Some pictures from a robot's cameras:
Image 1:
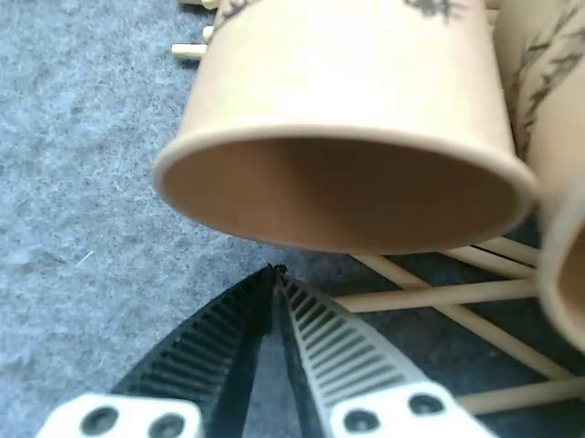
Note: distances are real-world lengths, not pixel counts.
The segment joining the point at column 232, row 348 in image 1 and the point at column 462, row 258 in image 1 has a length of 7.5 centimetres.
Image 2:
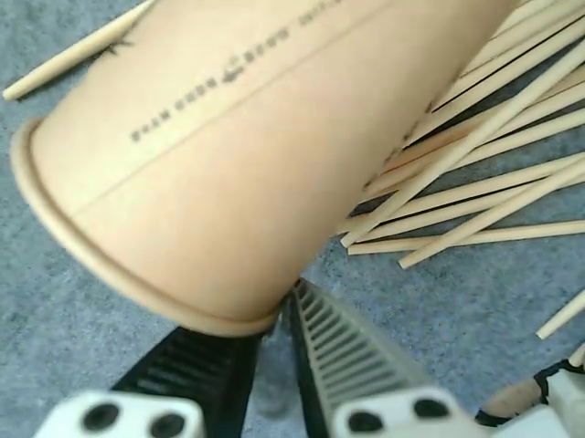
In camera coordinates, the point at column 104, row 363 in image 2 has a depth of 21.8 centimetres.
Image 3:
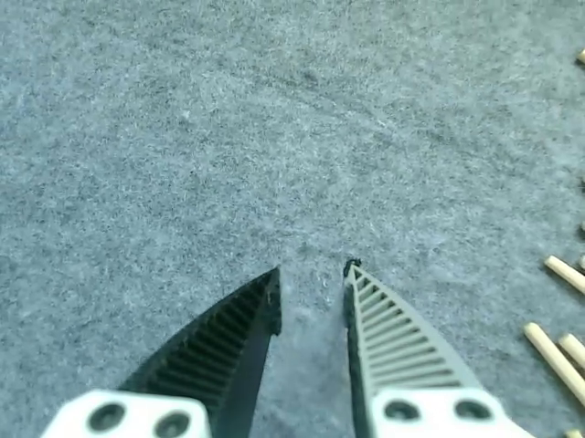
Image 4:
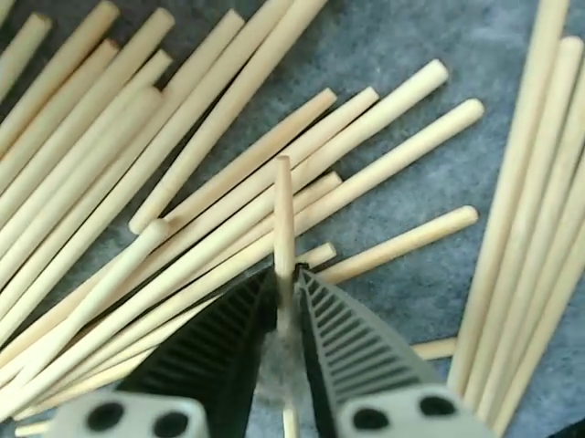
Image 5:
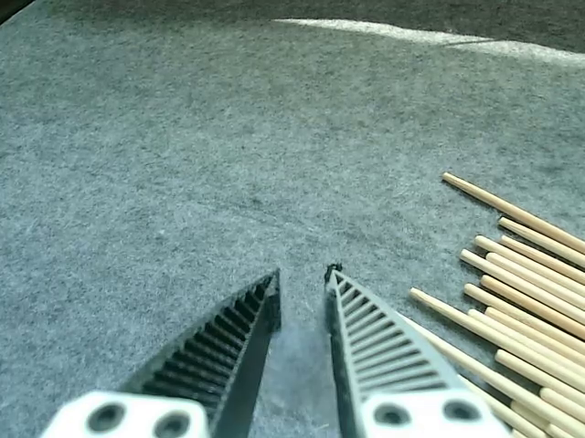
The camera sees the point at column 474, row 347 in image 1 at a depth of 12.5 centimetres.
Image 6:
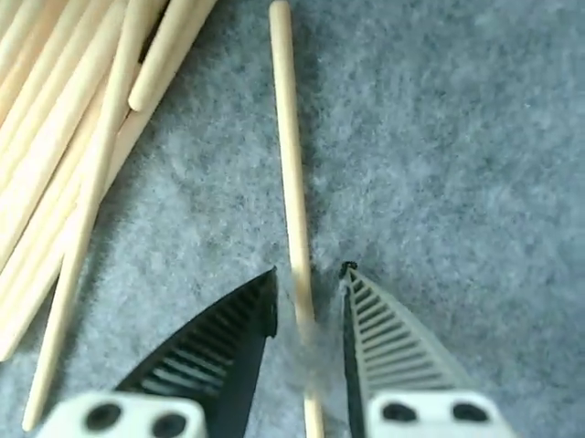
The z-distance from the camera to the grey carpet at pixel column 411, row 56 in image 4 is 10.0 centimetres.
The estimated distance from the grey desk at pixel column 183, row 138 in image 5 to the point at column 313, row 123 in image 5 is 9.2 centimetres.
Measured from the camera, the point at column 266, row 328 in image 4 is 12.1 centimetres away.
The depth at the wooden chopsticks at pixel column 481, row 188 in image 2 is 16.4 centimetres.
